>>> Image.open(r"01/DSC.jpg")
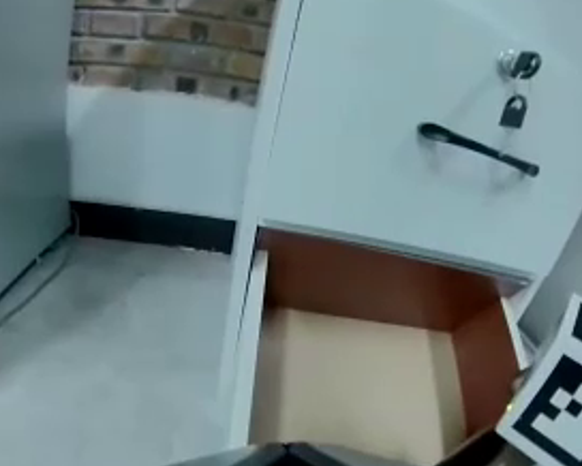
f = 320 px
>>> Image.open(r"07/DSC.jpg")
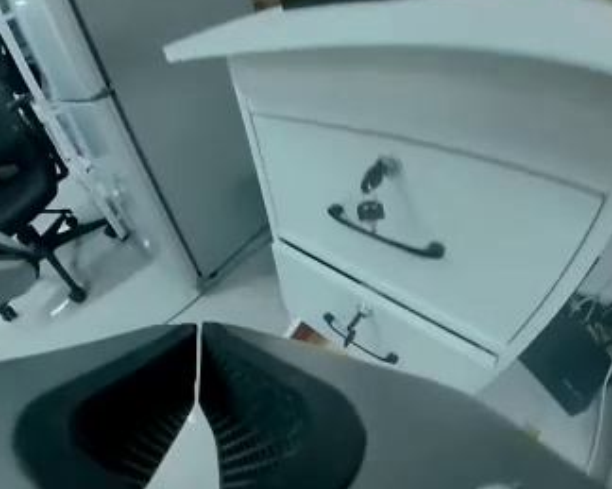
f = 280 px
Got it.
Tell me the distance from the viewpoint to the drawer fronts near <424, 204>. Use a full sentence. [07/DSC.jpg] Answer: The distance between the camera and the drawer fronts near <424, 204> comes out to 23.5 centimeters.
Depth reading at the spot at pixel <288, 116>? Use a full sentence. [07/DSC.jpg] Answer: The spot at pixel <288, 116> has a depth from the camera of 24.9 centimeters.
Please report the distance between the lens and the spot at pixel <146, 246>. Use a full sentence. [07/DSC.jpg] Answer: The distance between the camera and the spot at pixel <146, 246> comes out to 99.4 centimeters.
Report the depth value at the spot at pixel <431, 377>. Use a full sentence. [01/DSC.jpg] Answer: The camera depth at the spot at pixel <431, 377> is 36.0 centimeters.
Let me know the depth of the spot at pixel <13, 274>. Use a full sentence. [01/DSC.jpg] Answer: Seen from the camera, the spot at pixel <13, 274> lies at a depth of 45.5 centimeters.
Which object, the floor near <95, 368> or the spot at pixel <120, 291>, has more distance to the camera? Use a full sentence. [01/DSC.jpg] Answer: Comparing the floor near <95, 368> with the spot at pixel <120, 291>, the object at greater depth is the spot at pixel <120, 291>.
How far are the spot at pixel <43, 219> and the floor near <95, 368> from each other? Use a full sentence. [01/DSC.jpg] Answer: The distance from the spot at pixel <43, 219> to the floor near <95, 368> is 35.6 centimeters.
